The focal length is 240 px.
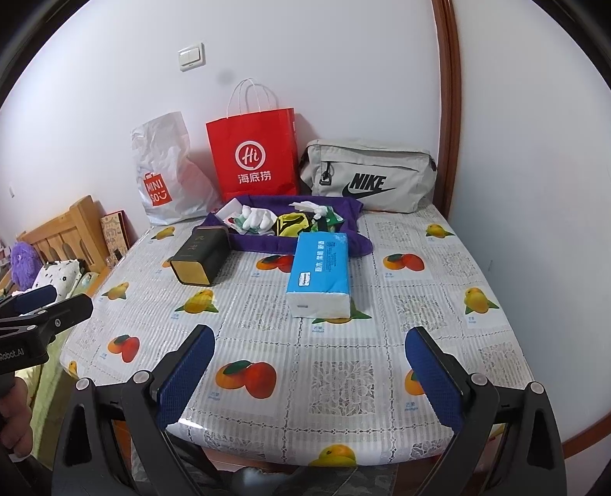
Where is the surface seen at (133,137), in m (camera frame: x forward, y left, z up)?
(0.474, 0.472, 0.311)

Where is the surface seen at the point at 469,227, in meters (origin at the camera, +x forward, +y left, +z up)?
(0.623, -0.516, 0.072)

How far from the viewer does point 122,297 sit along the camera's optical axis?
15.94 inches

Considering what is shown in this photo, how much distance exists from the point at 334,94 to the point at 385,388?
73.7 centimetres

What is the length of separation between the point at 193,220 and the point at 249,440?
0.619 metres

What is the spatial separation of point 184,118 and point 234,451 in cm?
87.0

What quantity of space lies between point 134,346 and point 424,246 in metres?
0.605

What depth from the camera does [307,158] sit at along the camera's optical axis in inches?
26.62

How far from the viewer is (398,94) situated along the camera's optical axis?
1.946ft

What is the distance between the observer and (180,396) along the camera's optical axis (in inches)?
2.63

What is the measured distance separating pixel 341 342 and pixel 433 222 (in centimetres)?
43.6

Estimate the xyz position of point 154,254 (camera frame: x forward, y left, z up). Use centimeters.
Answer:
(53.4, 39.6, -1.2)

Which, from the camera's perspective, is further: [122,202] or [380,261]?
[122,202]

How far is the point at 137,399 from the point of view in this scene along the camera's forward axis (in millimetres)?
49

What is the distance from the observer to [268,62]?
0.552 meters

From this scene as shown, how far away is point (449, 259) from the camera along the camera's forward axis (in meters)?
0.433

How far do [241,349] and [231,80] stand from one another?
73.1cm

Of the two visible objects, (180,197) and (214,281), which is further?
(180,197)

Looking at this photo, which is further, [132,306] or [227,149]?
[227,149]

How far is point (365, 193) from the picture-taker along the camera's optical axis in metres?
0.595

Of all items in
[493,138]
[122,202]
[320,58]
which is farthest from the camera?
[122,202]

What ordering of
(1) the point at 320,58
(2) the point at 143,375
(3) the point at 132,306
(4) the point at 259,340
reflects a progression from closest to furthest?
(2) the point at 143,375 < (4) the point at 259,340 < (3) the point at 132,306 < (1) the point at 320,58

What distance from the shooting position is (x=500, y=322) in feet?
0.931
